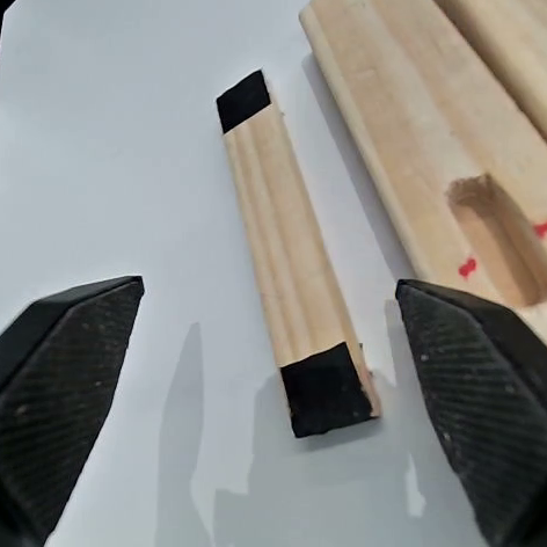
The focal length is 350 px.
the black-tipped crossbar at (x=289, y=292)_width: 27 mm.
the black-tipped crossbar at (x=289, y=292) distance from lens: 125 mm.
